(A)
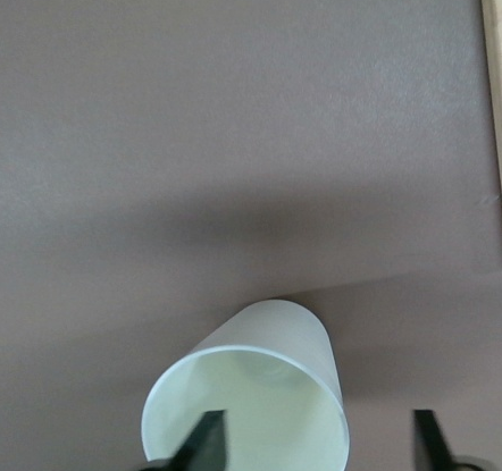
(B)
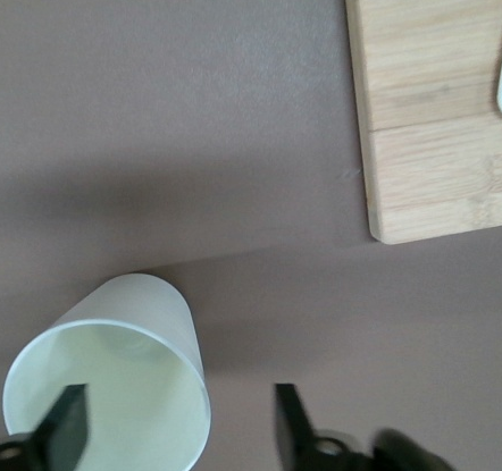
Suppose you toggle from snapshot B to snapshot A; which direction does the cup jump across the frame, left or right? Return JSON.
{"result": "right"}
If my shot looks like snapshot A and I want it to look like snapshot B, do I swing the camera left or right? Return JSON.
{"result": "right"}
